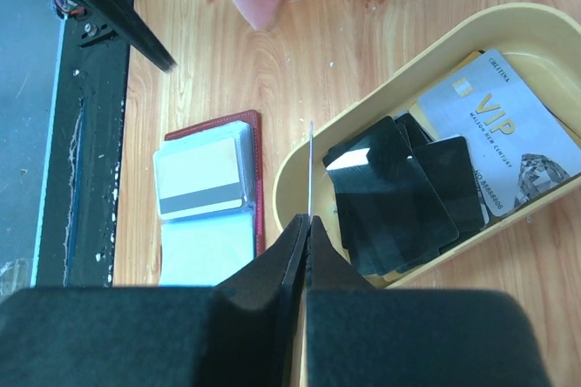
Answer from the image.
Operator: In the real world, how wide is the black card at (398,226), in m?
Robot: Roughly 0.061 metres
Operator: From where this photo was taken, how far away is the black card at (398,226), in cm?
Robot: Roughly 22.3 centimetres
